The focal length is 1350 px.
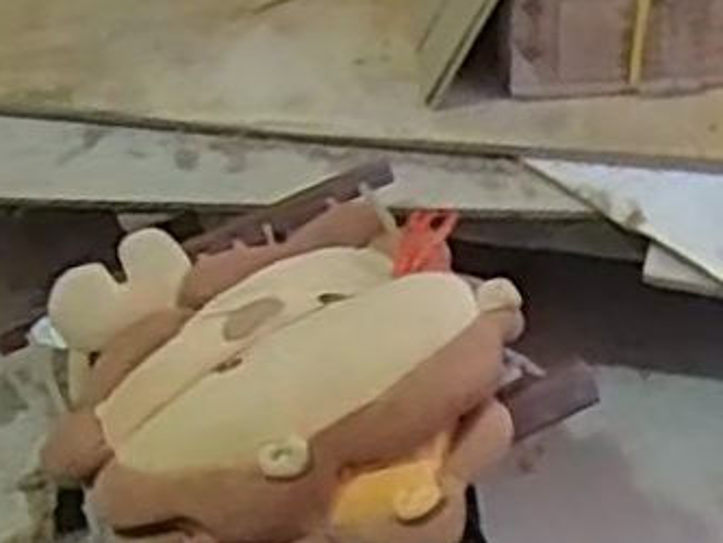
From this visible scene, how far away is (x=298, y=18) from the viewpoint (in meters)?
1.258

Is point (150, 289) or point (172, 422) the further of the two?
point (150, 289)

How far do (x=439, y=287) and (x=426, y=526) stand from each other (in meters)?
0.199

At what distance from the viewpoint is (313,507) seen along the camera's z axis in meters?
0.776

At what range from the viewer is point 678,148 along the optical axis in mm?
1115

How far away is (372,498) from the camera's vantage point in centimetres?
78.1

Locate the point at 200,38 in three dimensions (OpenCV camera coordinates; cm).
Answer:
(-15.0, -21.9, 124.8)

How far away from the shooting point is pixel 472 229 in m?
1.096

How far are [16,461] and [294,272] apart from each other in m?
0.428

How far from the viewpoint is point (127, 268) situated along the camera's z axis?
3.145 feet

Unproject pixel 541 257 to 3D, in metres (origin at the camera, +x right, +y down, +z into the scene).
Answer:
(0.148, -0.012, 1.124)

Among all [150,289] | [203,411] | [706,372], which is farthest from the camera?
[706,372]

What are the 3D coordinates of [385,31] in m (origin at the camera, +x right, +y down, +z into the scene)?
(0.022, -0.219, 1.222)

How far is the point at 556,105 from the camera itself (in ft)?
3.732

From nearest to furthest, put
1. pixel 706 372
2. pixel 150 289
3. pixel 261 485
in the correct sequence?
pixel 261 485, pixel 150 289, pixel 706 372

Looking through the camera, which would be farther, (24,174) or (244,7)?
(244,7)

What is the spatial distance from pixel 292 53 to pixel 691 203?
1.228 ft

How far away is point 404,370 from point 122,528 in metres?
0.203

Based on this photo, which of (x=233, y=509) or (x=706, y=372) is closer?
(x=233, y=509)

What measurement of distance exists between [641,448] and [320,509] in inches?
20.89

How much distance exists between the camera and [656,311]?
1.226 metres

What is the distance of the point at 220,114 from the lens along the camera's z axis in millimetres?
1170

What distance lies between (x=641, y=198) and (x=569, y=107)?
0.362 ft
